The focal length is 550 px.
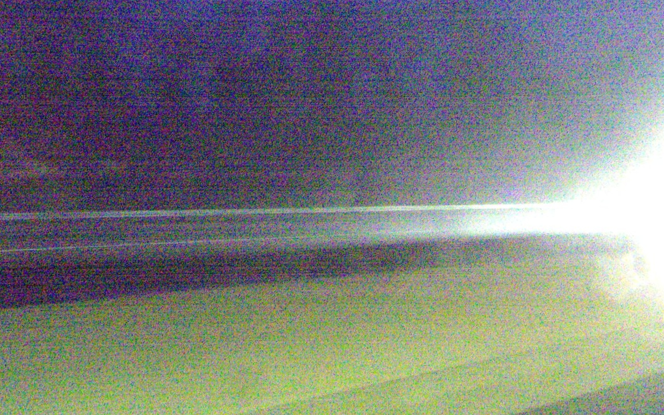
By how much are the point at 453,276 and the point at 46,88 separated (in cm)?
3377

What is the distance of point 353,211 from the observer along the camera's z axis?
121 ft

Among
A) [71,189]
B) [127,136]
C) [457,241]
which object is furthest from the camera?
[127,136]

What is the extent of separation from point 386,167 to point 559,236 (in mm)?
40759

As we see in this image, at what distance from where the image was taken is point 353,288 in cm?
323

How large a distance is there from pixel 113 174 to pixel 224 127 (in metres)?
21.4

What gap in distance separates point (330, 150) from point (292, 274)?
137ft

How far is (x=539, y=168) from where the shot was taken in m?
62.8

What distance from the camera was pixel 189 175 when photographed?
117 ft

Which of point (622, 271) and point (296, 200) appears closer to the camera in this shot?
point (622, 271)

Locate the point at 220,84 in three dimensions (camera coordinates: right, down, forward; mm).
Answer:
(-10443, -11102, 50358)

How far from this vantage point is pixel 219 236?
60.3ft

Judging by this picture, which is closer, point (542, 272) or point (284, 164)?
point (542, 272)

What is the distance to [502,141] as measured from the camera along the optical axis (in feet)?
177

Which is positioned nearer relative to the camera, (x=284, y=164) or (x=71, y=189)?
(x=71, y=189)

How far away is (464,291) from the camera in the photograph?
369 centimetres

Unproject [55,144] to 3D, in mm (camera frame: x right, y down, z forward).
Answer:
(-17265, -3779, 33337)

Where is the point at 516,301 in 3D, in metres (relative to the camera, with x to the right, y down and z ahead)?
(1.31, 0.64, 3.95)

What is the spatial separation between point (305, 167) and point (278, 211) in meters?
8.98

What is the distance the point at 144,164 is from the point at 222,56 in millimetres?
22035

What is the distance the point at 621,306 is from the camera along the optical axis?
4553 mm

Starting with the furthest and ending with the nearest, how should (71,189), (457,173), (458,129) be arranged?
(458,129) > (457,173) > (71,189)

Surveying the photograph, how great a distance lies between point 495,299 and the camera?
12.4 ft
